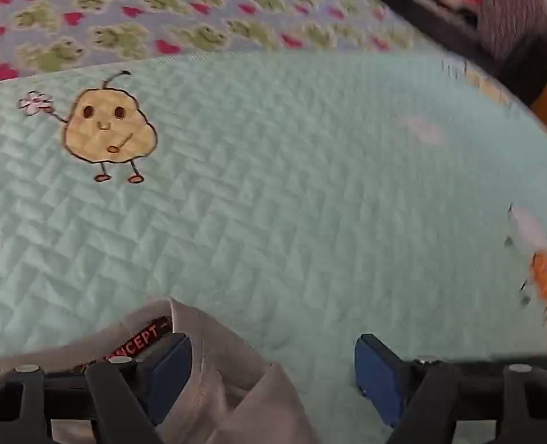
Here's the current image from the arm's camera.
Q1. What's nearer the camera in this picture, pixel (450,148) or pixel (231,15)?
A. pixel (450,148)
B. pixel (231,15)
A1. A

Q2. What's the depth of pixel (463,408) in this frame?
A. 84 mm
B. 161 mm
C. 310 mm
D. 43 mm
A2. A

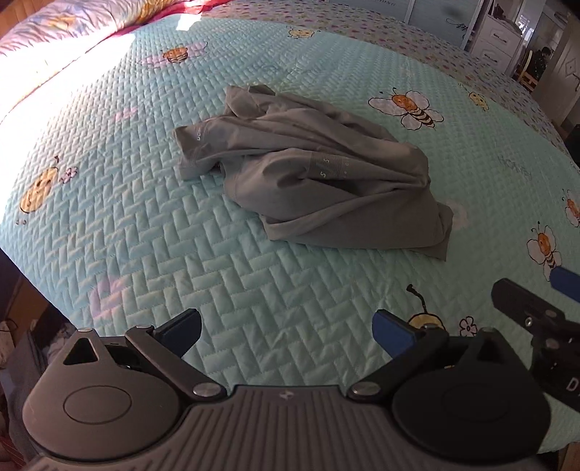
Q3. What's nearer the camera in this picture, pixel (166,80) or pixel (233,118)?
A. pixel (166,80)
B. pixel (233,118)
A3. B

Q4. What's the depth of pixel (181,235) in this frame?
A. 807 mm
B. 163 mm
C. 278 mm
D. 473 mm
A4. C

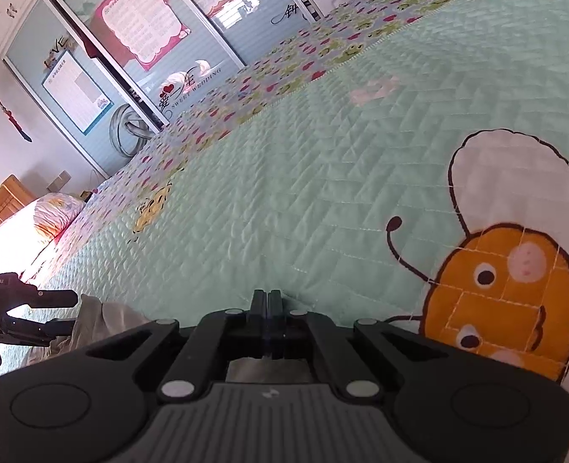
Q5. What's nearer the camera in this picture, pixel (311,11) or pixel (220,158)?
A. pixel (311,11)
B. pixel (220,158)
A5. B

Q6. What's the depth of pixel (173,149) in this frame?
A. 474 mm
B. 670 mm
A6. B

